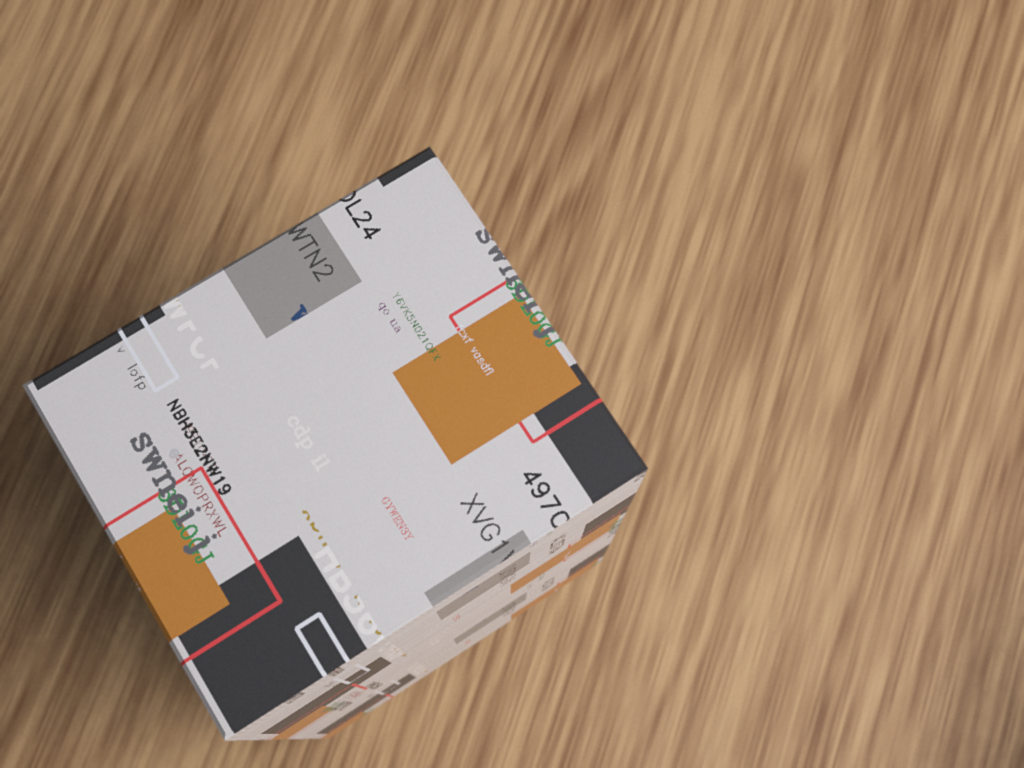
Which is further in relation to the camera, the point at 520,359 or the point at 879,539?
the point at 879,539

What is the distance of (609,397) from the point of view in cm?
35.4

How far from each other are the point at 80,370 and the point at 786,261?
0.203 metres

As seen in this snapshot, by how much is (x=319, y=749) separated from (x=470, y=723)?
3.8 centimetres

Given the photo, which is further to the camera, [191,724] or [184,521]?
[191,724]

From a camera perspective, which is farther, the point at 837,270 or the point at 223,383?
the point at 837,270

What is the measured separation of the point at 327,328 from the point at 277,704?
0.062m

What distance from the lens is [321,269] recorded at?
0.230 meters

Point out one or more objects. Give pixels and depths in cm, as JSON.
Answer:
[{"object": "box", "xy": [342, 457], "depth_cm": 22.2}]

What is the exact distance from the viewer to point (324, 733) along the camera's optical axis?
311mm

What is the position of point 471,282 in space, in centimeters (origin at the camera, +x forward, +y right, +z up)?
(22.9, -0.7, 1.7)

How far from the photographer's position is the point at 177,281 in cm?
36.2

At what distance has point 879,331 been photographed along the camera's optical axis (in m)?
0.359

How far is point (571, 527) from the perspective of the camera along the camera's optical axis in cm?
23.3

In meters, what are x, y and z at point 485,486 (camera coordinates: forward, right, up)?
(0.221, -0.004, -0.017)

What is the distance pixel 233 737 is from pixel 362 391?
0.059m

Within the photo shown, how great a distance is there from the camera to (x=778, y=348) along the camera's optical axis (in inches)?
14.07

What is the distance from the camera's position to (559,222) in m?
0.366
